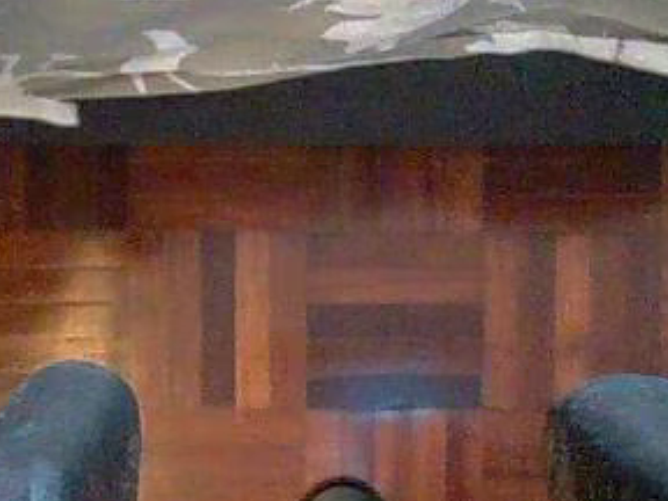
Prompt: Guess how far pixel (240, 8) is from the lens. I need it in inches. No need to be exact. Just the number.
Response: 15

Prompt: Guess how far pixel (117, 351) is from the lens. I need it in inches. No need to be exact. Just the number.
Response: 27

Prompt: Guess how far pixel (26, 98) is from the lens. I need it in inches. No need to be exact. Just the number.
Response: 18

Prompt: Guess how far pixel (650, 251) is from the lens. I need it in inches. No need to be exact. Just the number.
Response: 28

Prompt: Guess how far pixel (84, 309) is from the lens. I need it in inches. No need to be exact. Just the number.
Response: 27

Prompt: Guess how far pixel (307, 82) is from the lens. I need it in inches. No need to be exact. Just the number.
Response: 21

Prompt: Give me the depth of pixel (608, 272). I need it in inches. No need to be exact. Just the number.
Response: 28

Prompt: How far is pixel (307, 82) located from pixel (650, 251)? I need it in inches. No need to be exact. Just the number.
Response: 13

